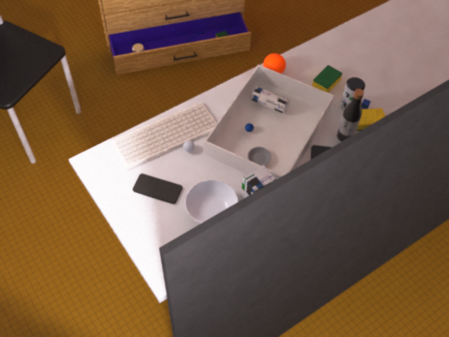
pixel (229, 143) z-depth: 203 centimeters
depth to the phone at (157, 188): 191 centimeters
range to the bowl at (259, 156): 199 centimeters
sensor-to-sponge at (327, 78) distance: 215 centimeters
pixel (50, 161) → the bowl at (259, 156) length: 144 centimeters
